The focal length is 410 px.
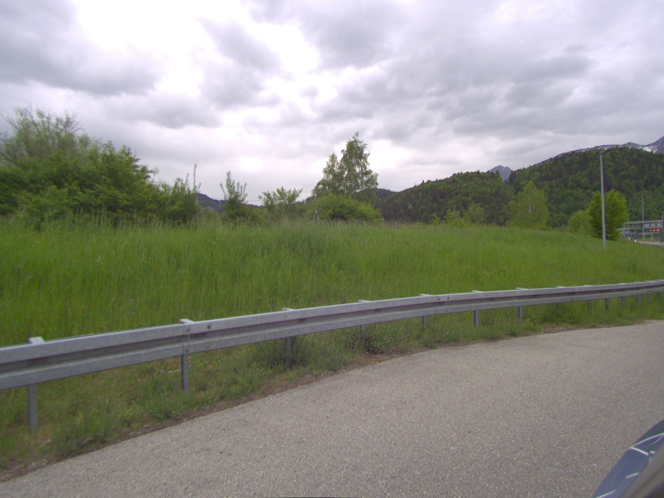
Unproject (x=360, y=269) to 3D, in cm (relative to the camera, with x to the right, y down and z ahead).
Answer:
(64, 47, 966)

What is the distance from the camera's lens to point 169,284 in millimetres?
6788

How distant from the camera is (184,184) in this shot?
1524 cm

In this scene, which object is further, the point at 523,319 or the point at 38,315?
the point at 523,319

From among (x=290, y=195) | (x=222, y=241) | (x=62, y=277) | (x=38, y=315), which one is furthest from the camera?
(x=290, y=195)

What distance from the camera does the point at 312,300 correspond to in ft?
26.7

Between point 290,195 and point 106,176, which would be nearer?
point 106,176

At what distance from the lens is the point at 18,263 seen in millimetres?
6071

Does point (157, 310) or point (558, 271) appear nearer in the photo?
point (157, 310)

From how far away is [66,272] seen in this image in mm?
6097

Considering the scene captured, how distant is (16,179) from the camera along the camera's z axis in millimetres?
10918

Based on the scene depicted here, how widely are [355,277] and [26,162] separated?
32.6 feet

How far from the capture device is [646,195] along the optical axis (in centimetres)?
8160

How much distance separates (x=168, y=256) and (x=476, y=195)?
38464mm

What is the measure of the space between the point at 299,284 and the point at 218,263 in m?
1.66

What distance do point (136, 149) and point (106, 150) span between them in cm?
257

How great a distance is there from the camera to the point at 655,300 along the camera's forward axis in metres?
12.0

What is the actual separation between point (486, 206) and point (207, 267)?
38095 millimetres

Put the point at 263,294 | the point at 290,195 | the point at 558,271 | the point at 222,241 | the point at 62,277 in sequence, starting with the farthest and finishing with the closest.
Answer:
the point at 290,195
the point at 558,271
the point at 222,241
the point at 263,294
the point at 62,277

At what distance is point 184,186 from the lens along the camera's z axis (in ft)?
46.8

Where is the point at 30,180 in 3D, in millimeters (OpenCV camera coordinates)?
(-8554, -1860, 11298)

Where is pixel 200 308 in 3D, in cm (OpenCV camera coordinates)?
(-220, 96, 678)

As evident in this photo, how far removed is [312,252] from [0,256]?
6159 millimetres
